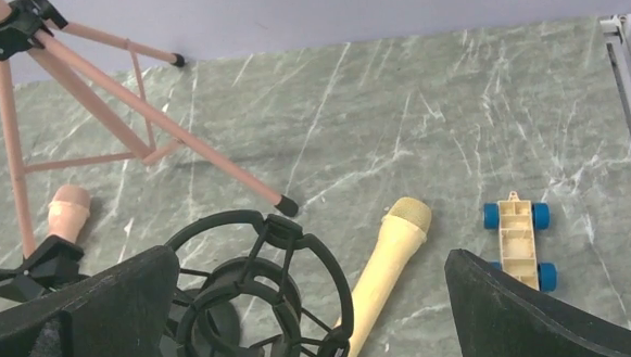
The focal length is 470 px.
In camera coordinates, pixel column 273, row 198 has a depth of 542 millimeters.
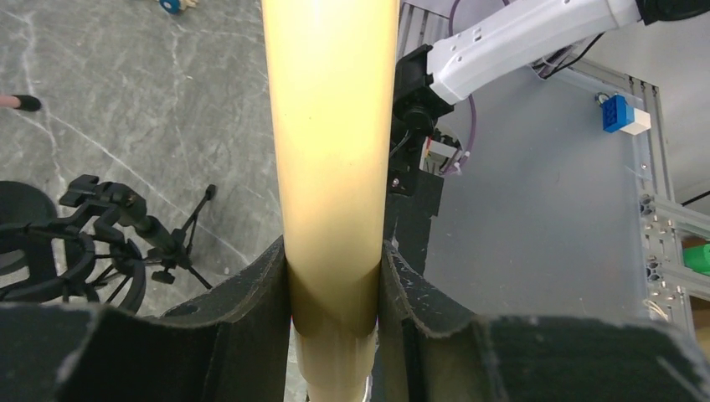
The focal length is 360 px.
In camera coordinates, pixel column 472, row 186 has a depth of 572 millimeters.
